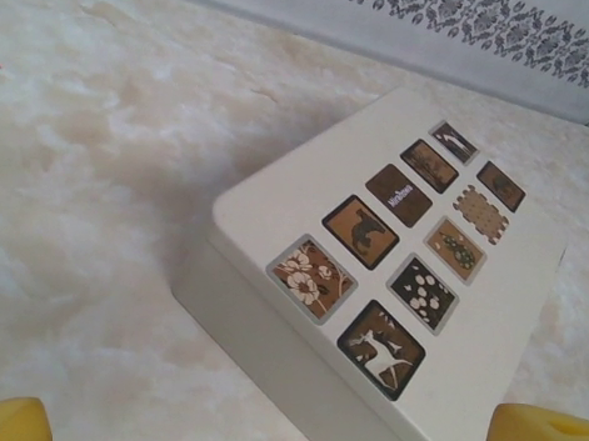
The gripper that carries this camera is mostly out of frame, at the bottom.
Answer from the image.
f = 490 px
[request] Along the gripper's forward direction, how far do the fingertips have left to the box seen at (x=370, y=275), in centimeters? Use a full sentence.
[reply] The forward offset of the box seen at (x=370, y=275) from the gripper's fingertips along the tool axis is 16.2 cm.
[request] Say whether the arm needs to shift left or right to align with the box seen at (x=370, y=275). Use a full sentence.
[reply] To center on the box seen at (x=370, y=275), the arm must translate right.
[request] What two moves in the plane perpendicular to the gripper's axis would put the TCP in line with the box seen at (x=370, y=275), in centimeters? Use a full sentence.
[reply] To line the gripper up with the box seen at (x=370, y=275) in its own frame, it should move 5.5 cm right and 5.8 cm down.
